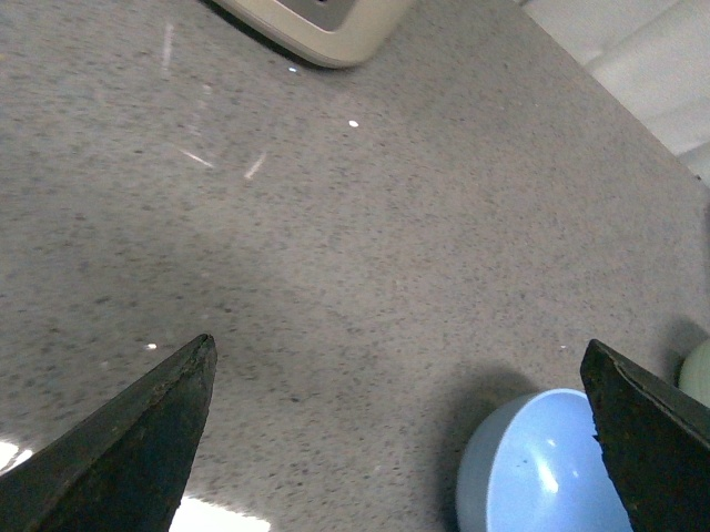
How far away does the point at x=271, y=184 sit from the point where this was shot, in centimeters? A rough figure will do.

About 27 centimeters.

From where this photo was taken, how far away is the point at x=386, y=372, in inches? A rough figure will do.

About 11 inches.

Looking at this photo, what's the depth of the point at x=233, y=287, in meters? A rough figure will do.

About 0.24 meters.

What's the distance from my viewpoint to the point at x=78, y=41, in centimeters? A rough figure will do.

About 23 centimeters.

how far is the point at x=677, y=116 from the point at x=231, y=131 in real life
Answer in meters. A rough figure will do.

About 0.51 meters.

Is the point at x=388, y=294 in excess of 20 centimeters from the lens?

Yes.

